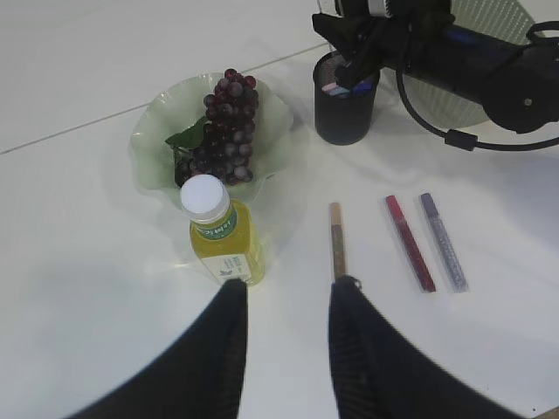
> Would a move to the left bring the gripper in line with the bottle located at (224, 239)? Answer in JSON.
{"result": true}
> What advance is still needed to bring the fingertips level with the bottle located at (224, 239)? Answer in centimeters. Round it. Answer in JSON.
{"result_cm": 26}
